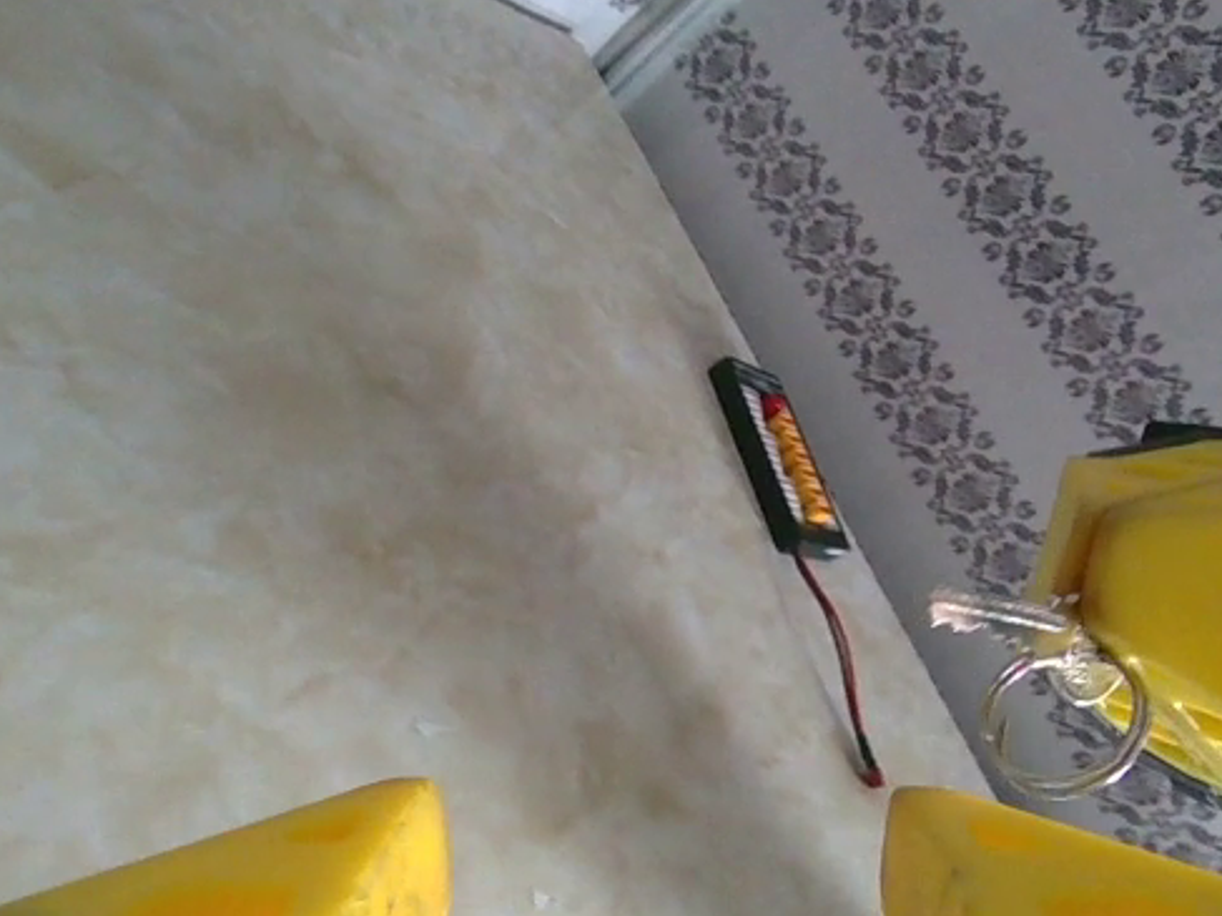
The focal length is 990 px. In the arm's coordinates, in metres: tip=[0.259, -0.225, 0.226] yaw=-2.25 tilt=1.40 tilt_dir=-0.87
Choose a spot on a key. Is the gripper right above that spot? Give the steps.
Key: at (994, 613)
Going straight down, the gripper lands: below the picture
Gap right in the picture: about 0.037 m
Gap up in the picture: about 0.036 m
Picture right, in the arm's axes = (cos(yaw), sin(yaw)) = (cos(-2.25), sin(-2.25)) = (-0.628, -0.778)
Picture up, in the arm's axes = (-sin(yaw), cos(yaw)) = (0.778, -0.628)
Move = gap right * picture right + gap up * picture up = 0.037 * (-0.628, -0.778) + 0.036 * (0.778, -0.628) = (0.005, -0.051) m
Target = tip + move = (0.259, -0.225) + (0.005, -0.051) = (0.264, -0.276) m
Length of the move = sqrt(0.005^2 + (-0.051)^2) = 0.051 m
Lined up (within 0.02 m)? 0.051 >= 0.02, so no
